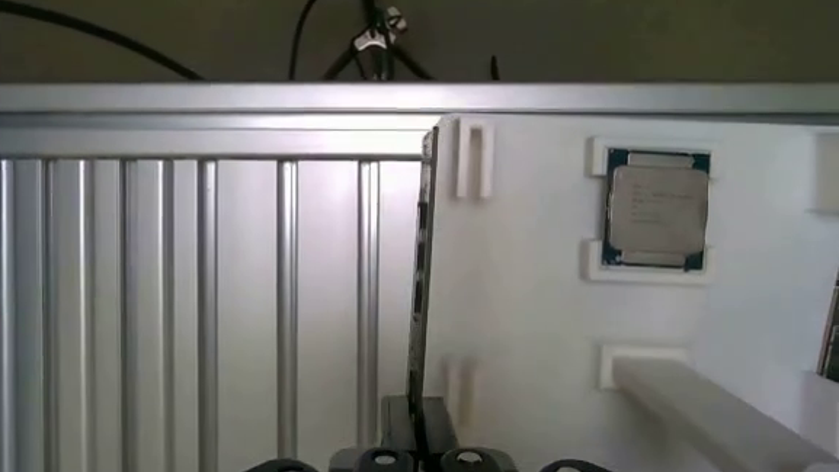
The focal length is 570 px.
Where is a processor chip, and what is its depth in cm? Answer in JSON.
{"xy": [656, 189], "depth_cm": 25.1}
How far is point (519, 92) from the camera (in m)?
0.273
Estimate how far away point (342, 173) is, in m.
0.279
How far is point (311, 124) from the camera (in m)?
0.278
